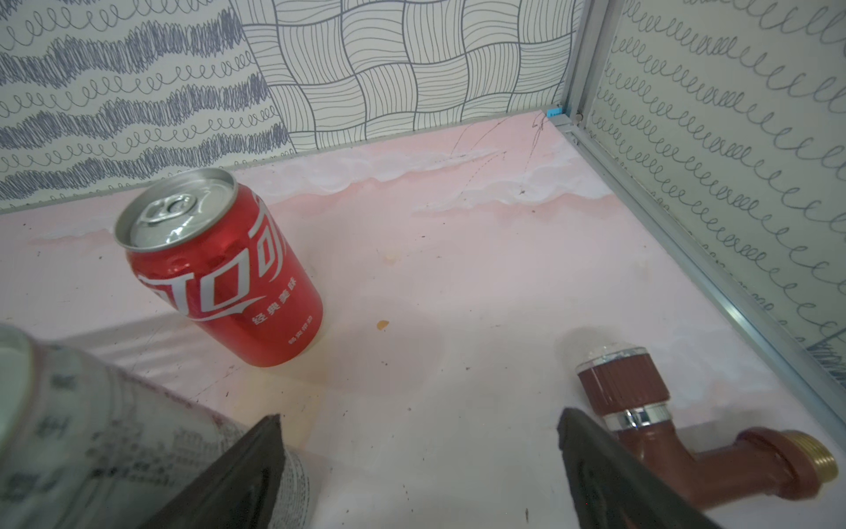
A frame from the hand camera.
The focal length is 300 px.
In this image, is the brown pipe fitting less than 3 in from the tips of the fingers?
No
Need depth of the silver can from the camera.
2.6 in
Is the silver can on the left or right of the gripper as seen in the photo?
Left
